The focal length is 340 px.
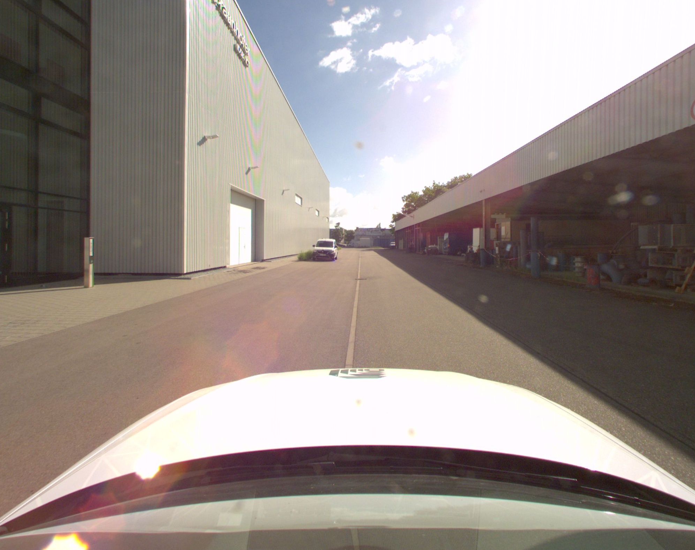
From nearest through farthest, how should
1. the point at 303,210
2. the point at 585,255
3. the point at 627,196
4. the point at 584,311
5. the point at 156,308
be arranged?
the point at 584,311
the point at 156,308
the point at 585,255
the point at 627,196
the point at 303,210

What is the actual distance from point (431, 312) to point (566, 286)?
6.07 m

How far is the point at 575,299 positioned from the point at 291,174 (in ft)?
94.5

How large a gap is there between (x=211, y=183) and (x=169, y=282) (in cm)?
547

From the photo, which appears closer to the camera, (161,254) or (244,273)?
(161,254)

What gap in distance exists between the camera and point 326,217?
66.7m

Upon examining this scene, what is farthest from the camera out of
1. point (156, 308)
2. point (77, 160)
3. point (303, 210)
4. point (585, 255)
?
point (303, 210)

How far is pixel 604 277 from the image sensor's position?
11171mm

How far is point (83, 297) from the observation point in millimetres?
8906

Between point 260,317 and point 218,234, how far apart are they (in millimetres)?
10913

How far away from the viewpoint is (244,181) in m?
19.7

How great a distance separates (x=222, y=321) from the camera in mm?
6501

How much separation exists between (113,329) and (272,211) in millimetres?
21201

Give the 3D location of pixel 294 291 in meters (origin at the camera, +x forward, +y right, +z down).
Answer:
(10.67, -1.66, 0.47)

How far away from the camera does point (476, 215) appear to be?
4195 cm

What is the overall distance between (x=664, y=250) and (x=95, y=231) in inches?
771

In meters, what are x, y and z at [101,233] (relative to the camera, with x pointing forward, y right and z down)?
(13.42, -9.74, -1.64)

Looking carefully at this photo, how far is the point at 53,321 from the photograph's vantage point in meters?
6.26

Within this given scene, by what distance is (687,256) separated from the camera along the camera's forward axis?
8991 millimetres

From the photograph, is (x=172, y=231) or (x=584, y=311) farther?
(x=172, y=231)

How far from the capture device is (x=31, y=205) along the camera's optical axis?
13.4 meters

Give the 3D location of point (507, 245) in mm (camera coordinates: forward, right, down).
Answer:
(18557, 8851, -1675)

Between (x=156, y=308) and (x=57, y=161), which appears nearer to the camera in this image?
(x=156, y=308)
